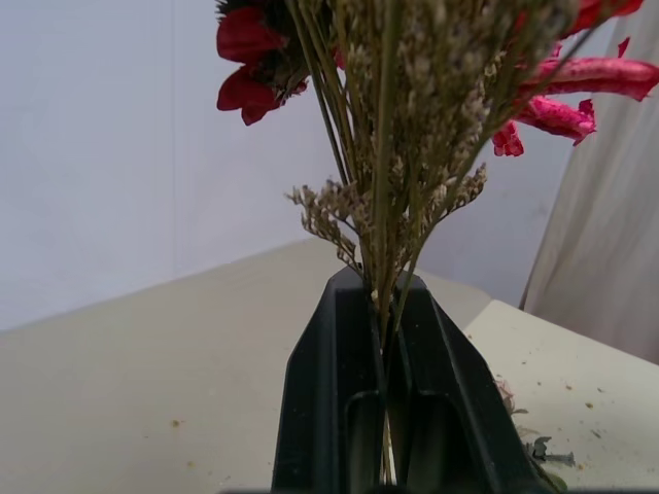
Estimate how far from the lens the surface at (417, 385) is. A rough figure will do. 6 cm
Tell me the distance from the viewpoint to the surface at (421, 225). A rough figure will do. 7 cm
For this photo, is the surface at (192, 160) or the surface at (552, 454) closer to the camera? the surface at (552, 454)
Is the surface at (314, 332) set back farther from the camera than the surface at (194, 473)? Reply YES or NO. NO
